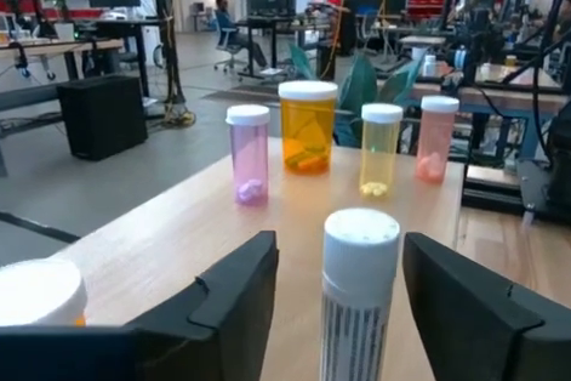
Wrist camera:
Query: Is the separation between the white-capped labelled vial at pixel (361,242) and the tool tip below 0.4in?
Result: No
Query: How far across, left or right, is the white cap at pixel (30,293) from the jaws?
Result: Left: 0.069m
